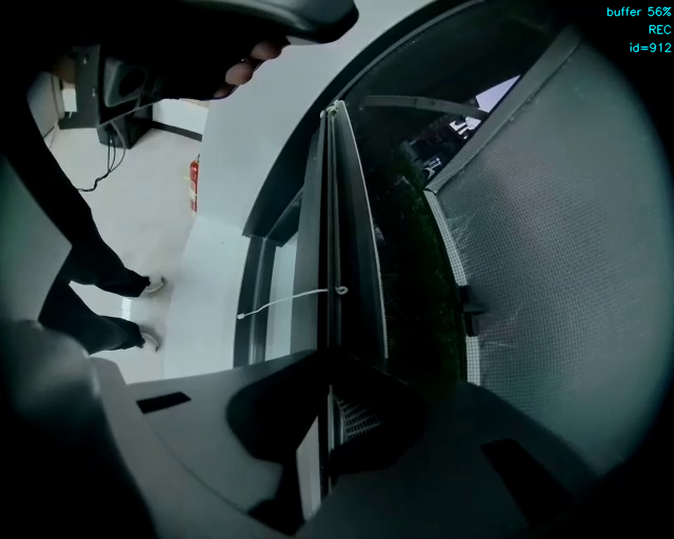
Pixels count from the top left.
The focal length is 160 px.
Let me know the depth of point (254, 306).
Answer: 71.1 cm
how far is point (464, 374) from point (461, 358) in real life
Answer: 4.0 cm
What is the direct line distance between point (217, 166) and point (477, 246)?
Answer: 82.2 cm
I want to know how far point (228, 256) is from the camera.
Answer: 70.3 cm
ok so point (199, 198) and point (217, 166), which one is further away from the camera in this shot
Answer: point (199, 198)
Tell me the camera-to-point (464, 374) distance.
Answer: 26.4 cm
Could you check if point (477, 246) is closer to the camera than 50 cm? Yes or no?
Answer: yes
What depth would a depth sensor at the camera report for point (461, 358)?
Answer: 27.8 cm
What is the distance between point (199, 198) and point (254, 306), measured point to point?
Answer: 55.8 cm
